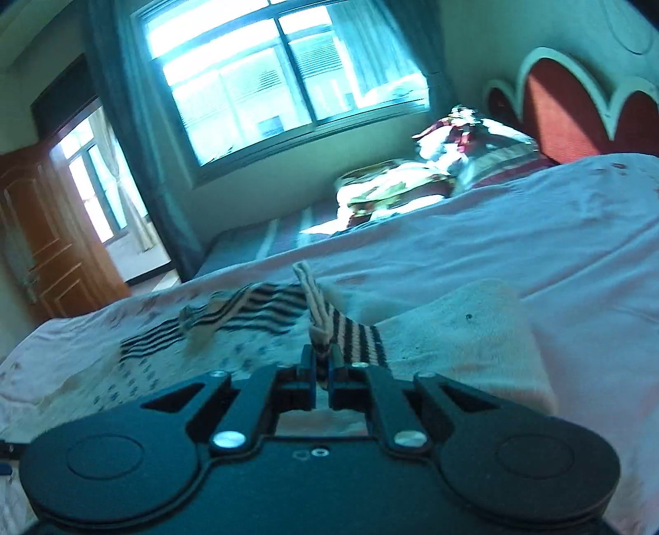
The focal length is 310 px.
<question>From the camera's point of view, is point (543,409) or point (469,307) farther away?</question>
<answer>Point (469,307).</answer>
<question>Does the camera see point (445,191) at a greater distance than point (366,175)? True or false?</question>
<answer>False.</answer>
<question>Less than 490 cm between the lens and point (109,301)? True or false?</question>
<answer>True.</answer>
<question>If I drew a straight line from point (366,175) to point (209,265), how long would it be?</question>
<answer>96 cm.</answer>
